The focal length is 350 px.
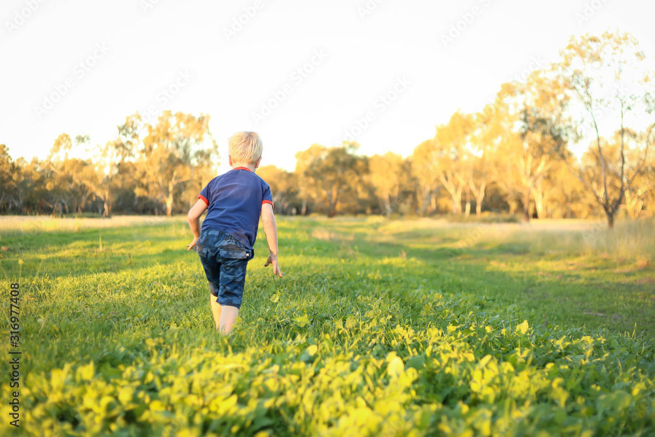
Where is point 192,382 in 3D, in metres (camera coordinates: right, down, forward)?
(-0.76, 0.93, 2.00)

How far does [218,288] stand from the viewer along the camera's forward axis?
10.9 ft

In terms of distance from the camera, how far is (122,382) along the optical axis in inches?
74.9

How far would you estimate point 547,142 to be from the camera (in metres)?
20.3

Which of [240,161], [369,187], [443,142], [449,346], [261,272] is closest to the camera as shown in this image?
[449,346]

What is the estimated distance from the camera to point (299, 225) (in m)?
23.0

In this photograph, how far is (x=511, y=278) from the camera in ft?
30.1

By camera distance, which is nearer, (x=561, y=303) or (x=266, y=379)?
(x=266, y=379)

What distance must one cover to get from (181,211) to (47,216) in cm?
3325

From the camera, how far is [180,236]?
39.9ft

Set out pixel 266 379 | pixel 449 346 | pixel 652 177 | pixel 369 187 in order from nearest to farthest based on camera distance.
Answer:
pixel 266 379, pixel 449 346, pixel 652 177, pixel 369 187

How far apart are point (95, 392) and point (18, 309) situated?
261 centimetres

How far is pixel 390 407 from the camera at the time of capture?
1732 mm

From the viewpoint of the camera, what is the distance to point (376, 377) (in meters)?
2.28

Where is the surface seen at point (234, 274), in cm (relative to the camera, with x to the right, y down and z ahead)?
(-82, 49, 312)

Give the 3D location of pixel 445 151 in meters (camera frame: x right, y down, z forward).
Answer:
(14.80, -8.44, 44.22)

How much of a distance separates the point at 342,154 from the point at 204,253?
5266cm

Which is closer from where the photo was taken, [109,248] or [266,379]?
[266,379]

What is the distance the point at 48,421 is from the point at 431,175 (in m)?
50.9

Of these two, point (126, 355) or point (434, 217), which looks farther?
point (434, 217)

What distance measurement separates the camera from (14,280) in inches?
186

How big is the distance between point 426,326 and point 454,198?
46.5 m

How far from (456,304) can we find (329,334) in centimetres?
224
